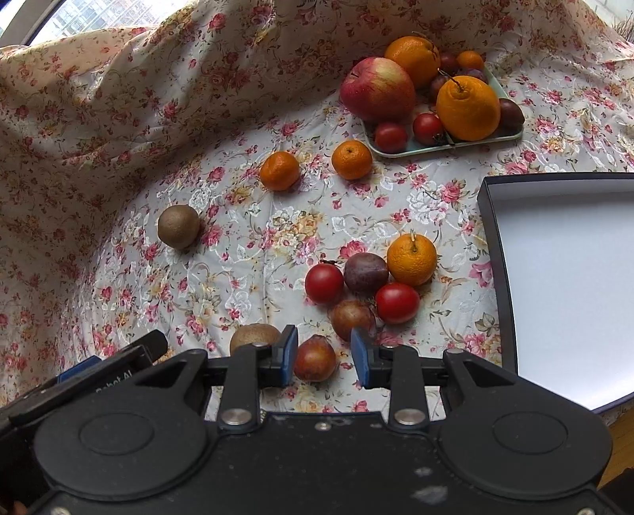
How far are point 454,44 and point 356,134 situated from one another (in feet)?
0.637

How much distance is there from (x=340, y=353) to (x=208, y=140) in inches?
13.50

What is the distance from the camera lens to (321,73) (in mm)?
324

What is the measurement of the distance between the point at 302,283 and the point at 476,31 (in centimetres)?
38.7

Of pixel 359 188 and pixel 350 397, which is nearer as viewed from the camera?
pixel 350 397

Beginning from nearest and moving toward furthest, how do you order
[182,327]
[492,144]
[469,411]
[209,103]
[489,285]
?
1. [469,411]
2. [489,285]
3. [492,144]
4. [182,327]
5. [209,103]

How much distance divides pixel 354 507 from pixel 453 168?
11.73 inches

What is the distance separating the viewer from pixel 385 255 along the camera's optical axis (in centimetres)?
26.4

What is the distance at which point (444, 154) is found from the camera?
0.278m

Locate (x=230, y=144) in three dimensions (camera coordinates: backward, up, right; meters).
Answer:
(-0.363, 0.156, -0.128)

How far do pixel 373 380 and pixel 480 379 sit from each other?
0.035 meters

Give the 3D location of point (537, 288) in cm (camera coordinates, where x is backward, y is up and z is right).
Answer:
(-21.3, -2.5, 18.9)

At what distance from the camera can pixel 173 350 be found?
294 mm

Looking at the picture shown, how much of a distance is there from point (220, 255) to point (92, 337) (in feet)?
0.903

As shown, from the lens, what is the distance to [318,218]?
293 millimetres

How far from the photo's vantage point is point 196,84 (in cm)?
29.1

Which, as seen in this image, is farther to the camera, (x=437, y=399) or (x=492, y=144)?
(x=492, y=144)

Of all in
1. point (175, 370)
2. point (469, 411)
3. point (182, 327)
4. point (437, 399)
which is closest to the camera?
point (469, 411)

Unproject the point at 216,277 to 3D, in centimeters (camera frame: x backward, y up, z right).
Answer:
(-30.6, -1.9, -11.8)

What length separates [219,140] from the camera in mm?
374

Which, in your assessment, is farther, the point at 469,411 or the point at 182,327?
the point at 182,327

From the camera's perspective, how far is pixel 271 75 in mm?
316

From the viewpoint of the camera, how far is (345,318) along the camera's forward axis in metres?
0.226
